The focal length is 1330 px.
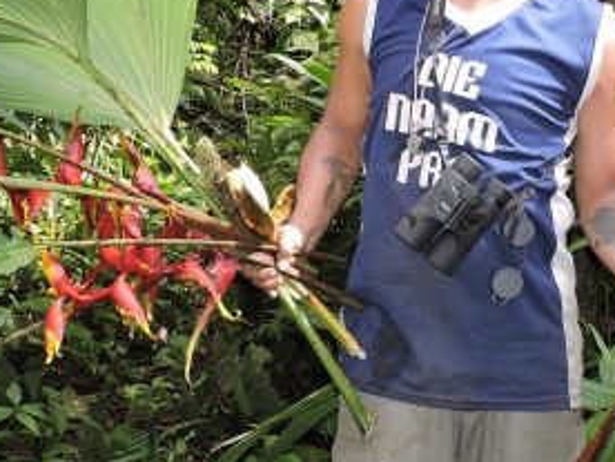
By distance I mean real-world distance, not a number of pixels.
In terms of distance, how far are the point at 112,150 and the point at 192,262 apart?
2.49 m

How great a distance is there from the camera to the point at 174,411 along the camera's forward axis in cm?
353

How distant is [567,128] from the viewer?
6.62 feet

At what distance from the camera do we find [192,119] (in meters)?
5.58

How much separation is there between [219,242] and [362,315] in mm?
380

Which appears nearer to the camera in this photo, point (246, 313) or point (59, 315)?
point (59, 315)

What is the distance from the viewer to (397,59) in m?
2.02

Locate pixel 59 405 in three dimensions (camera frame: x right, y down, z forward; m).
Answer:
(-0.62, 0.43, 3.41)

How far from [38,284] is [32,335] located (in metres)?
0.51

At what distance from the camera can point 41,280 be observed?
3.95 meters

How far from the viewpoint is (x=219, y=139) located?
5166mm

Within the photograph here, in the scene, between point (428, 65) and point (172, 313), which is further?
point (172, 313)

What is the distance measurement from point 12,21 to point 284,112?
2.32 m

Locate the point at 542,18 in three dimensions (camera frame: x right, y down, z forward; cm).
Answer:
(36, -32, 198)

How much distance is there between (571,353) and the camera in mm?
2030

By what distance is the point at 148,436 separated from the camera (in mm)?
3416

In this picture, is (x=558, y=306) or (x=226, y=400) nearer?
(x=558, y=306)

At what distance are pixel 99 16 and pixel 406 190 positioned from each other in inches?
21.0

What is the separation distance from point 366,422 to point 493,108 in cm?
52

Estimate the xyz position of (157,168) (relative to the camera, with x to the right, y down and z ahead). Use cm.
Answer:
(-54, -23, 491)

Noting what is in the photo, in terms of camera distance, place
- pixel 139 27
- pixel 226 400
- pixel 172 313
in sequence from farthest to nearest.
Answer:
pixel 172 313 → pixel 226 400 → pixel 139 27

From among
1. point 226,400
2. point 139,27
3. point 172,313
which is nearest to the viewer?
point 139,27

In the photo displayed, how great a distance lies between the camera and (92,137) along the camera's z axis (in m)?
4.02
